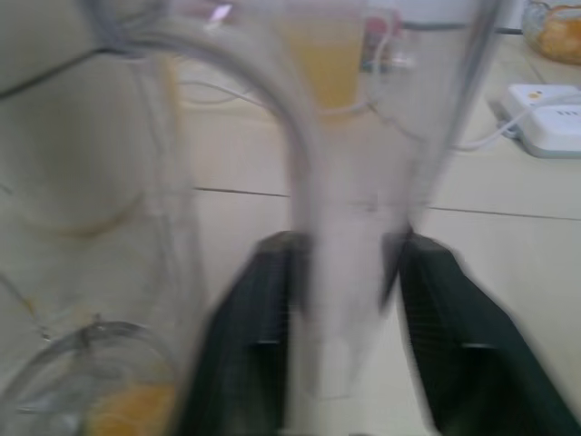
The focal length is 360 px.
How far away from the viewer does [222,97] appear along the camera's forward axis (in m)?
0.34

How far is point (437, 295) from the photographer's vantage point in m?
0.07

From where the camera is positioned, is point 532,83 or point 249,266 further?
point 532,83

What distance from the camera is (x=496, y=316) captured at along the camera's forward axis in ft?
0.21

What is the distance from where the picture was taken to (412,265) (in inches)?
3.05

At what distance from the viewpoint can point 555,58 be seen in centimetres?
44.6

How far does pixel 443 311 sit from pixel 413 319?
0.042ft

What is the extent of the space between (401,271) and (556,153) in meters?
0.30

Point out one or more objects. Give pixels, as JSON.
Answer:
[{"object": "blender jar", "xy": [345, 227]}]

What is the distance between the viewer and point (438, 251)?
7.9 cm

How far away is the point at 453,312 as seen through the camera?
0.213 feet

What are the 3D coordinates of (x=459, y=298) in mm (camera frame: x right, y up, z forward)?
(33, -16, 67)

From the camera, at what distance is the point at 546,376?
5.9 centimetres

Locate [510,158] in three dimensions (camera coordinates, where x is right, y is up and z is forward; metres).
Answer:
(0.187, 0.048, 0.298)

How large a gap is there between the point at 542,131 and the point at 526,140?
0.043 feet

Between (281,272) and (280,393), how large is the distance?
22 millimetres

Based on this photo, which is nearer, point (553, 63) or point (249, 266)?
point (249, 266)
